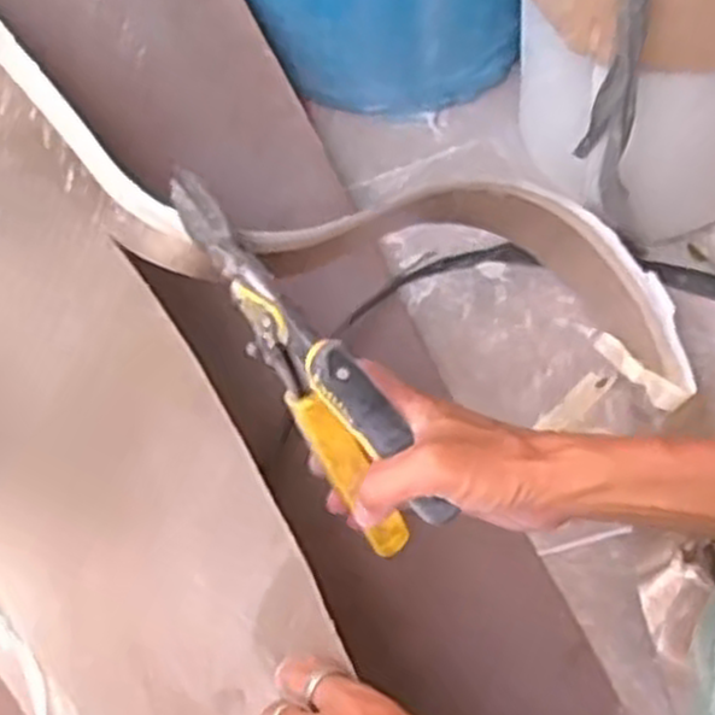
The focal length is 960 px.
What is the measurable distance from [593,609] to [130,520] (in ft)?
0.960

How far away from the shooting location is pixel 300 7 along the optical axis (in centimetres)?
75.0

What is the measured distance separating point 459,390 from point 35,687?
0.345 meters

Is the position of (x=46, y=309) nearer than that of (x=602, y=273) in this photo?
Yes

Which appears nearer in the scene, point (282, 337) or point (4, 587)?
point (282, 337)

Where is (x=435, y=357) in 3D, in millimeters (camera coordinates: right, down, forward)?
(57, 0, 699)

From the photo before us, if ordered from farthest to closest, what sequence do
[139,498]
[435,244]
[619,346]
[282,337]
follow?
[435,244]
[619,346]
[139,498]
[282,337]

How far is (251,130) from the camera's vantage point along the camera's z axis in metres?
0.732

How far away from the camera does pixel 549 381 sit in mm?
706

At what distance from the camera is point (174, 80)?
735 millimetres

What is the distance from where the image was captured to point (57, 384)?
595 millimetres

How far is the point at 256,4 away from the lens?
769 millimetres

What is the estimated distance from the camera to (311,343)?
1.616 feet

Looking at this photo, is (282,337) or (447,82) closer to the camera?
(282,337)

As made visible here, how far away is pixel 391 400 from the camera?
1.599 feet

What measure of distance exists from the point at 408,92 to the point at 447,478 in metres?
0.459

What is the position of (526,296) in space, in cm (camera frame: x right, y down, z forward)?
(13.0, -4.7, 74.3)

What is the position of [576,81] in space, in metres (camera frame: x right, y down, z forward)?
(0.155, -0.196, 0.691)

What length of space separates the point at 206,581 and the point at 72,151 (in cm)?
28.2

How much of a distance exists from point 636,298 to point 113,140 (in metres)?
0.410

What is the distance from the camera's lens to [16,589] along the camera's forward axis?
1.964 feet

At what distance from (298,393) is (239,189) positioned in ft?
0.877

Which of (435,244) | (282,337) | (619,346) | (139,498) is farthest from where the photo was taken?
(435,244)
